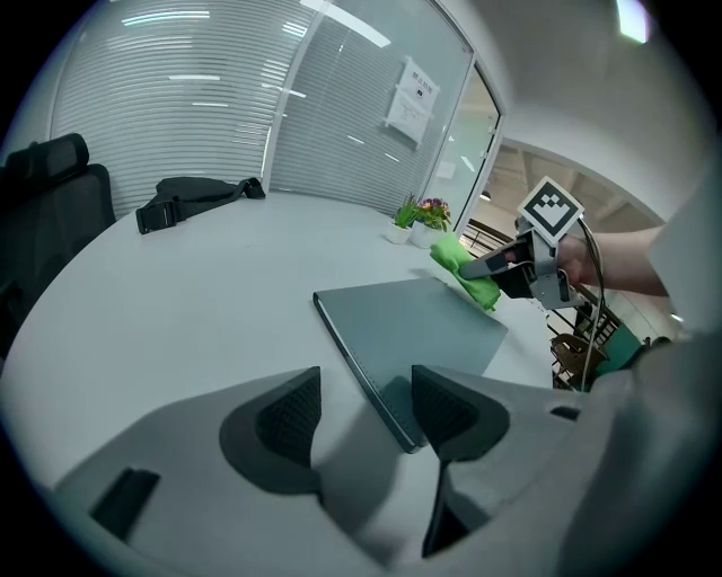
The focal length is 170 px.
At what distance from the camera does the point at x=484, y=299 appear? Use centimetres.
From the viewpoint of this photo, the point at x=484, y=299 is 22.7 cm away.
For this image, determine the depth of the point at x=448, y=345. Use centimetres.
From the viewpoint of this photo, the point at x=448, y=345 is 15.2 cm away.
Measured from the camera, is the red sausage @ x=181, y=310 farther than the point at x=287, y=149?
This image doesn't seem to have a red sausage in it.
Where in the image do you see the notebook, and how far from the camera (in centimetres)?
x=416, y=327, 16.0 cm
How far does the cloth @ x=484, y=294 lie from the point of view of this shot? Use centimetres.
The camera sees the cloth @ x=484, y=294 at a depth of 22.8 cm.
